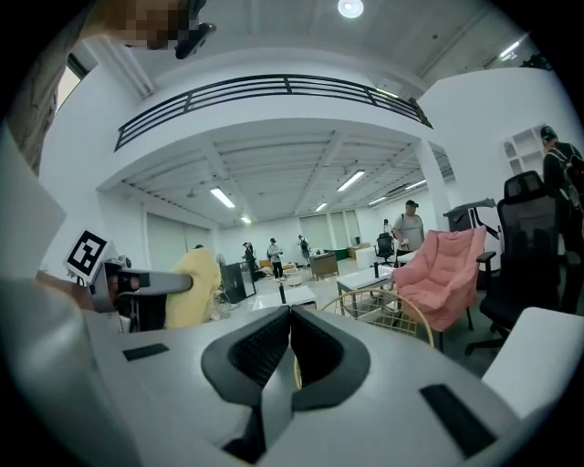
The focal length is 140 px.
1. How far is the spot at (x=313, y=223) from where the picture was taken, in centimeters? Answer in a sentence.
The spot at (x=313, y=223) appears at a camera distance of 571 centimeters.
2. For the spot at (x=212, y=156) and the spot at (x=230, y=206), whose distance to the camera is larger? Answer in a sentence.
Of the pair the spot at (x=212, y=156) and the spot at (x=230, y=206), the one farther out is the spot at (x=230, y=206).
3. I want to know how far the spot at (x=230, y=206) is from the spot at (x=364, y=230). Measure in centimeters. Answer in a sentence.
The distance from the spot at (x=230, y=206) to the spot at (x=364, y=230) is 520 centimeters.
